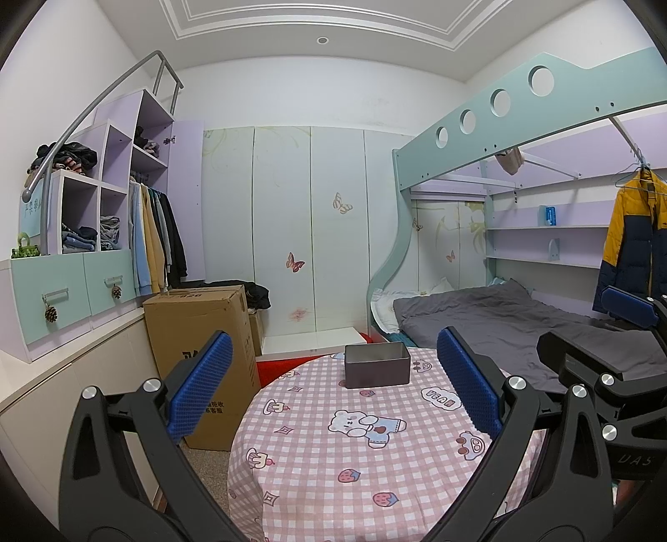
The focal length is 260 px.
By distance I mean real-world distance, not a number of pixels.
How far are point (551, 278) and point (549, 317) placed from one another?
1.652 feet

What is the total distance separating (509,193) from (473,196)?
33.4 cm

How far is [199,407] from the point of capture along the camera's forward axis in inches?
2.95

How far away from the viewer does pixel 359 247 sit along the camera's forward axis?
70.50 inches

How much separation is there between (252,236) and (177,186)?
62.6cm

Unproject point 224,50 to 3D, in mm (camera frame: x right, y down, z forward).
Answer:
(-868, -1618, 1391)

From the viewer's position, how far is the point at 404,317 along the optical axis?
1.496 meters

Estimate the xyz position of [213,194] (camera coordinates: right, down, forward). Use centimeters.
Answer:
(-82.5, -42.0, 156.7)

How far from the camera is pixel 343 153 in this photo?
1.737 meters

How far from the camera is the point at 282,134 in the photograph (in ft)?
5.395

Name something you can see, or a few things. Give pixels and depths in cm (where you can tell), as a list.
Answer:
- big brown box (200,333): 92.3 cm
- yellow coat (633,237)
- round table (333,458): 29.9 cm
- bed (520,321): 113.3 cm

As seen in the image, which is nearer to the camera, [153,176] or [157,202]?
[157,202]

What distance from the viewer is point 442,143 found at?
122.9cm

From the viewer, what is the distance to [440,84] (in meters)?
1.916

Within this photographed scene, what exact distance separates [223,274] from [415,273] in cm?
137.6

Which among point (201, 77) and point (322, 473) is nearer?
point (322, 473)

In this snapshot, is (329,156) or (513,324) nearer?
(513,324)

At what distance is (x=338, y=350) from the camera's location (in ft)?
4.836
